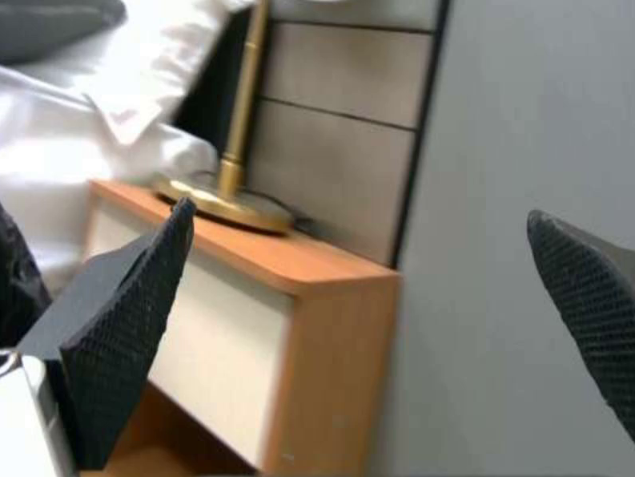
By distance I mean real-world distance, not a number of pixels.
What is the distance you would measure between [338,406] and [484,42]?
18.56 inches

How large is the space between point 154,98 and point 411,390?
582 millimetres

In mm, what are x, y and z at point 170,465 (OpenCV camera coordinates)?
(-279, 323, 753)

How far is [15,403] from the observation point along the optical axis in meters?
0.066

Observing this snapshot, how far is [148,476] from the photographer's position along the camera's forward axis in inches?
28.32

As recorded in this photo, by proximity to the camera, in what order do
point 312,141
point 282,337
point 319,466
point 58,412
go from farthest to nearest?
point 312,141 > point 319,466 > point 282,337 > point 58,412

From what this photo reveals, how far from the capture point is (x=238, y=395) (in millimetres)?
419

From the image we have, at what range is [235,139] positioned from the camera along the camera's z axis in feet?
2.128

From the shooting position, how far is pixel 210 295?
1.433 feet

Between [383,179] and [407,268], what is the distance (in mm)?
122

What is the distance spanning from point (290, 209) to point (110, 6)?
15.82 inches

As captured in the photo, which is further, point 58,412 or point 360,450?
point 360,450

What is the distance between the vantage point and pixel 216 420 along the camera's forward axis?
0.431 metres

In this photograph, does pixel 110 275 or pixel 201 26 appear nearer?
pixel 110 275

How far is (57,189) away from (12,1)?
0.215m

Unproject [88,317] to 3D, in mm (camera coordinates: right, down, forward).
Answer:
(-46, 12, 80)

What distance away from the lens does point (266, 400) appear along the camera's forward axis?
406 millimetres

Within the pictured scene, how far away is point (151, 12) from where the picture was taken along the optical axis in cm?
70.5

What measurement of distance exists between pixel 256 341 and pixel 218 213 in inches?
7.13

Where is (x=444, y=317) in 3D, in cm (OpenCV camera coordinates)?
(20.2, 9.5, 61.4)

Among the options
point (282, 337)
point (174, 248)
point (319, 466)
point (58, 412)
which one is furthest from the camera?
point (319, 466)

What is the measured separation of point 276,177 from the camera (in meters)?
0.784
